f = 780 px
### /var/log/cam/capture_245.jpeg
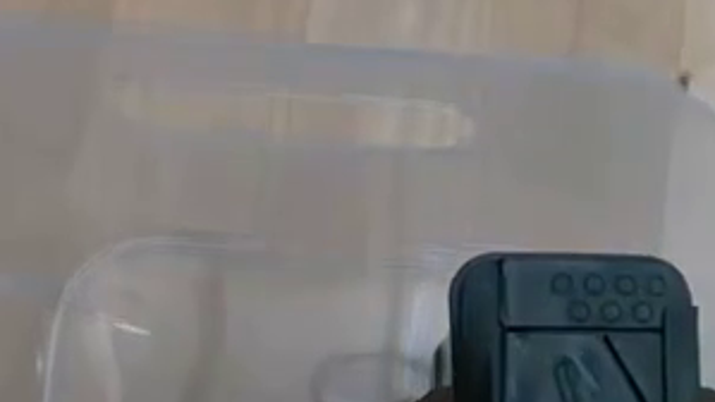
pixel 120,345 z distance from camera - 18 cm
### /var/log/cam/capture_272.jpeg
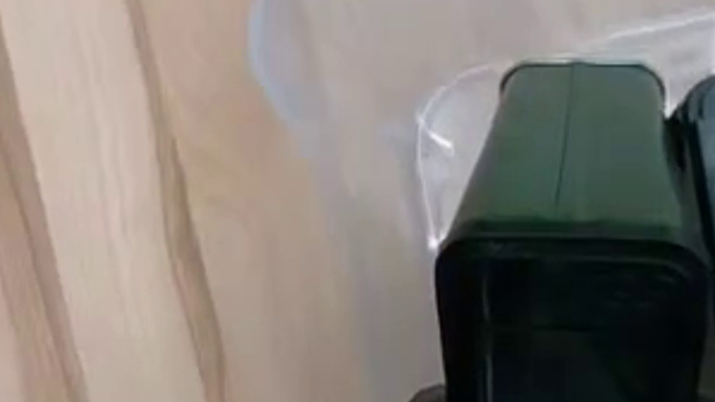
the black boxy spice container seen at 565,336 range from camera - 8 cm
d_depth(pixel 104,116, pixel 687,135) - 14 cm
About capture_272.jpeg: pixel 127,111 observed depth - 25 cm
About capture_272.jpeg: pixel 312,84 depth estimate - 23 cm
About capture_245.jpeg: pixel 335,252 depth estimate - 18 cm
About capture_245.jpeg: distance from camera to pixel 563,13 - 20 cm
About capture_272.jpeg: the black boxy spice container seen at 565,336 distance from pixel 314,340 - 15 cm
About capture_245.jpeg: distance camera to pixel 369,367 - 18 cm
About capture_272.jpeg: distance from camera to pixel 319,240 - 23 cm
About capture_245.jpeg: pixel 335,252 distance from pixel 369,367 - 3 cm
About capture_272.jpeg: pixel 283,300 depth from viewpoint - 23 cm
